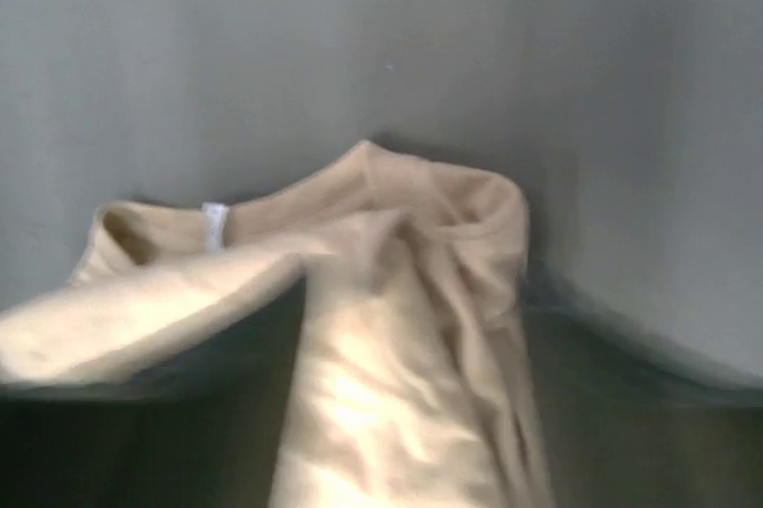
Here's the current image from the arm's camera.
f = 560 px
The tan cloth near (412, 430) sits 6.2 cm from the gripper's fingertips.
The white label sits 13.6 cm from the gripper's fingertips.
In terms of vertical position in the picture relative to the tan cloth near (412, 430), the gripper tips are further up.
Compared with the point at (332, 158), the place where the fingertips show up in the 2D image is lower.
